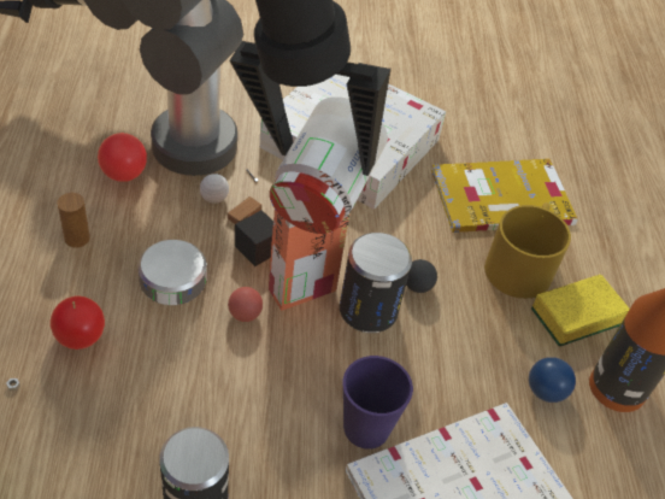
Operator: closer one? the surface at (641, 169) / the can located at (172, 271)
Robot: The can located at (172, 271)
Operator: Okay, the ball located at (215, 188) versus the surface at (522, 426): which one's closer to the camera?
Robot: The surface at (522, 426)
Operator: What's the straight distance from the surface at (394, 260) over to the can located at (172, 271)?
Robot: 273 mm
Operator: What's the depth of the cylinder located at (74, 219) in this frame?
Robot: 1094 mm
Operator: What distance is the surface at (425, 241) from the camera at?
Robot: 1202 mm
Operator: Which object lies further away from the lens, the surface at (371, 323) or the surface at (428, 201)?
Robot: The surface at (428, 201)
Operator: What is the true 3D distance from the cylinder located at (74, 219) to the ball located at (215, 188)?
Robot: 194 mm
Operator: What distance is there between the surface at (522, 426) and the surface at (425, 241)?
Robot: 296 mm
